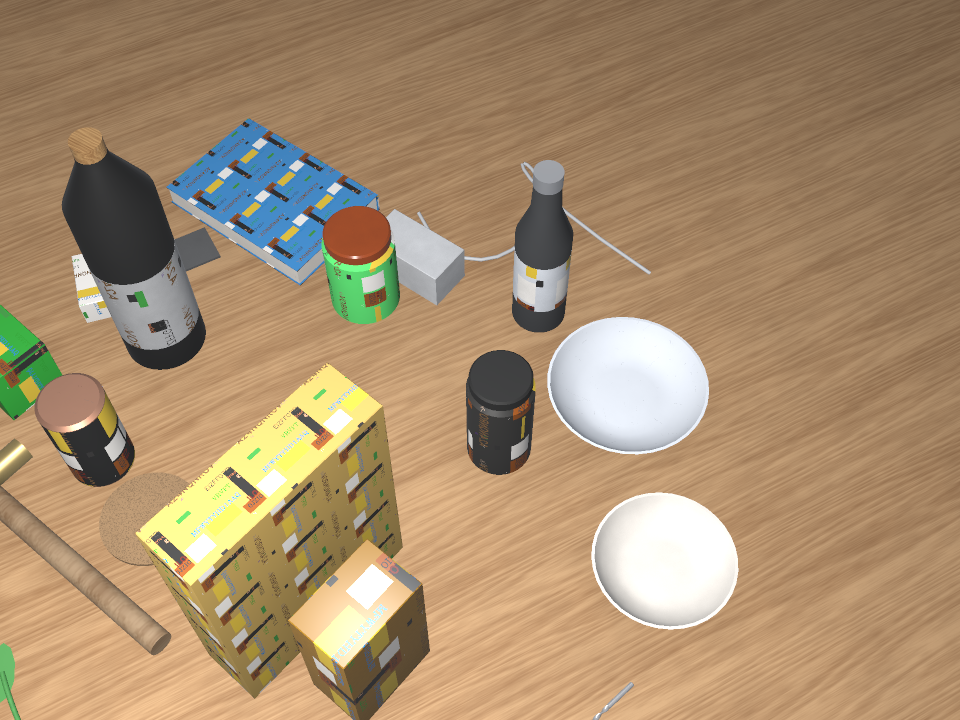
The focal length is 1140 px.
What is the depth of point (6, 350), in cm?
117.1
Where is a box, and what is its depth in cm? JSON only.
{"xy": [363, 631], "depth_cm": 90.8}
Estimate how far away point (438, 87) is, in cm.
148.1
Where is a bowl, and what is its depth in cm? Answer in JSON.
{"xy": [628, 385], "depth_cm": 122.9}
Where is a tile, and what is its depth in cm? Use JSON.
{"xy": [196, 249], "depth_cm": 133.1}
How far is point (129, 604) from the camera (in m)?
1.074
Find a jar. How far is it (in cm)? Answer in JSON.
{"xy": [361, 264], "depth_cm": 118.5}
